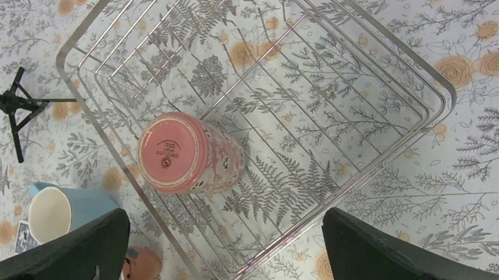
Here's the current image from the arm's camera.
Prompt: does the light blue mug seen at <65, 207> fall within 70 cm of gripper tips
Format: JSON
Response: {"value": true}

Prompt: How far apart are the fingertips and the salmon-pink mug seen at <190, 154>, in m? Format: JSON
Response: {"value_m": 0.203}

